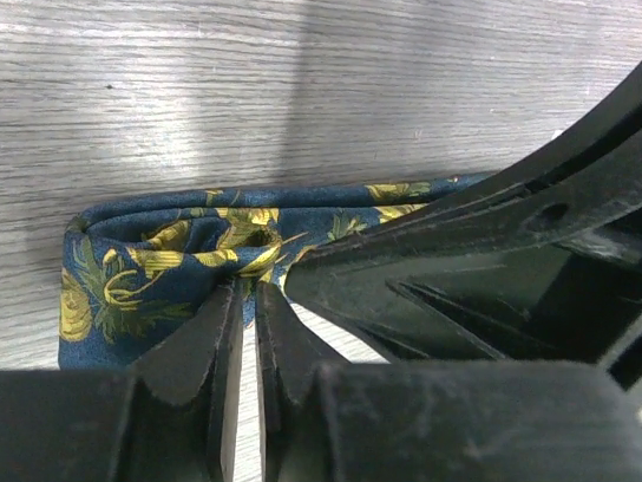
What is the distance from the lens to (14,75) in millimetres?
108

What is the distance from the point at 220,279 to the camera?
0.137m

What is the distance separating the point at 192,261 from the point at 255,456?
0.434ft

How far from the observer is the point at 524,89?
0.238 meters

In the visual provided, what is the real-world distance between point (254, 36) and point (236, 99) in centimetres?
1.9

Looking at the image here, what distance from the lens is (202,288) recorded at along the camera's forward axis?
0.134 m

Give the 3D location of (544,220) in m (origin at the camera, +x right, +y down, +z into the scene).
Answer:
(0.047, -0.005, 0.115)

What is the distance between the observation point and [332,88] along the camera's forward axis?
169 mm

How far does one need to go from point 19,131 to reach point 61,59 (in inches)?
0.79

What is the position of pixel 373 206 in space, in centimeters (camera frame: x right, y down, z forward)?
(1.9, -1.3, 19.0)

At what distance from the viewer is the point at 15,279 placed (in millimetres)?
127

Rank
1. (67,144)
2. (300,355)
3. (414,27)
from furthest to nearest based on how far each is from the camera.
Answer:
(414,27) > (67,144) > (300,355)

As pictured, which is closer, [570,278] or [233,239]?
[570,278]

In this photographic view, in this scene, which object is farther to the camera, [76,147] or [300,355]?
[76,147]

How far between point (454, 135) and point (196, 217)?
0.123 meters

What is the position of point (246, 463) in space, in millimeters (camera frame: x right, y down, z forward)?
(-33, 98, 224)

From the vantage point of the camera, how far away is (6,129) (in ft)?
0.366

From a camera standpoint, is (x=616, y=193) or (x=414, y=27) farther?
(x=414, y=27)

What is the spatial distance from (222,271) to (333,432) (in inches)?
4.23

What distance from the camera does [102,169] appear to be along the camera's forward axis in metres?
0.130

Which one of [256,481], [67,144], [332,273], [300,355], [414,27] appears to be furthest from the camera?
[256,481]

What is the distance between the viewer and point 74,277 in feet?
0.405

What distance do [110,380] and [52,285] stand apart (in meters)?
0.118
